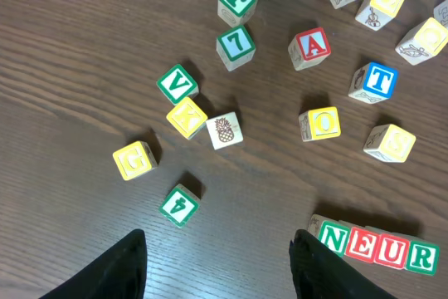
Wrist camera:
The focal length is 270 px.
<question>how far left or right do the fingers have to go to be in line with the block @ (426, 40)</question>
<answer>Roughly 21.3 cm to the right.</answer>
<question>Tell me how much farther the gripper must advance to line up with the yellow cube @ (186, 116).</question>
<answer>About 18.1 cm, forward only.</answer>
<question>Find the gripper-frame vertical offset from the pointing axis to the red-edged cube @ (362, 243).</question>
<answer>For the arm to point straight at the red-edged cube @ (362, 243), its up/down shift in the gripper's own frame is 12.7 cm down.</answer>
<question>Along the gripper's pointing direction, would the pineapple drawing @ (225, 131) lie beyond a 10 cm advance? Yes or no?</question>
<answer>yes</answer>
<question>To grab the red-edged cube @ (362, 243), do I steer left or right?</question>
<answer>My answer: right.</answer>
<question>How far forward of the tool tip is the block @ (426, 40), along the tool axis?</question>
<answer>Around 22.2 cm to go.</answer>
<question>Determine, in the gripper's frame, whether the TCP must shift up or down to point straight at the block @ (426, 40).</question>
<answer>To aim directly at the block @ (426, 40), the end effector must shift, in its own frame, up.</answer>
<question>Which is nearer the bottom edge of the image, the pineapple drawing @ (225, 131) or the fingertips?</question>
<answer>The fingertips are nearer the bottom of the image than the pineapple drawing @ (225, 131).</answer>
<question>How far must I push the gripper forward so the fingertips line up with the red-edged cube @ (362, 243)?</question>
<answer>That'd be 12.6 cm.</answer>
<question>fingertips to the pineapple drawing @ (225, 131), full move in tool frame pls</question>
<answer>Go 0.9 cm to the right, 2.8 cm down and 17.4 cm forward.</answer>
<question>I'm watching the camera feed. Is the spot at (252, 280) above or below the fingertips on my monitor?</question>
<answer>In the 2D image, the spot at (252, 280) is below the fingertips.</answer>
